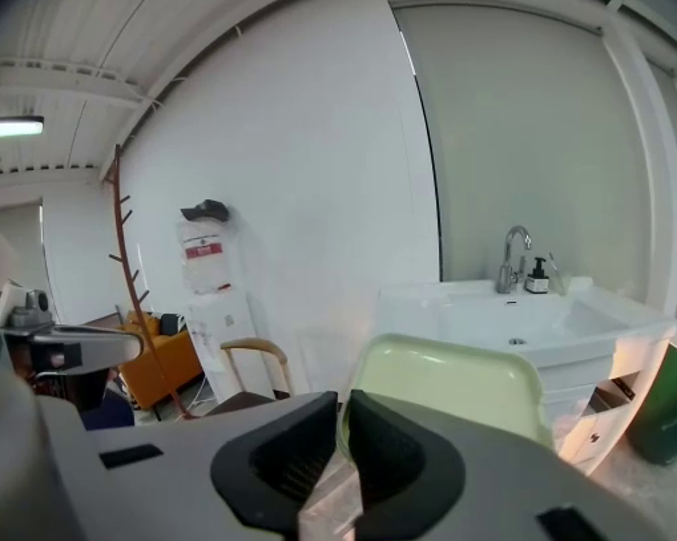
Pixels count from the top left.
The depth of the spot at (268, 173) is 0.987 m.
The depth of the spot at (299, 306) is 1.041 m.
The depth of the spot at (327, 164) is 0.875 m.
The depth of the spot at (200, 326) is 0.955 m.
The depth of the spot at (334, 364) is 1.032 m.
